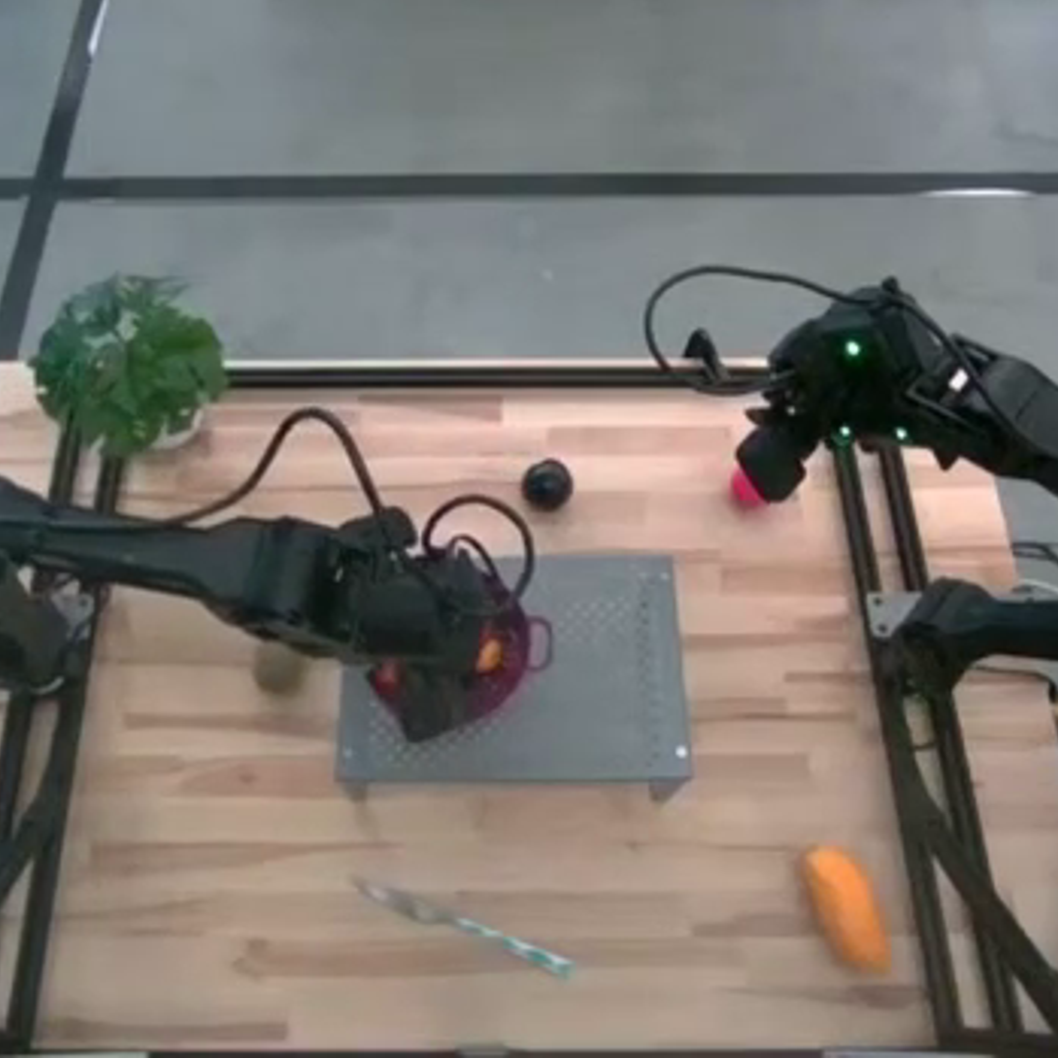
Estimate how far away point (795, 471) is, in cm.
83.6
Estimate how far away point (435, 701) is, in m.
0.73
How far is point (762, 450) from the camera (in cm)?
82.0
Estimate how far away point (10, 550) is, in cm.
61.5
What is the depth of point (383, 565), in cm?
77.2
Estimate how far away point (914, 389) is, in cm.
71.1
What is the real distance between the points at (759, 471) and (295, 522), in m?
0.42
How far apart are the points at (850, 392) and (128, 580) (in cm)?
58.0
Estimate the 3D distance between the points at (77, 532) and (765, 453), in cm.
54.7
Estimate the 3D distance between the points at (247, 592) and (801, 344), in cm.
50.2
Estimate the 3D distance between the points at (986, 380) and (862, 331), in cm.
9.3
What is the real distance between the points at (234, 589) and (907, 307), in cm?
51.4
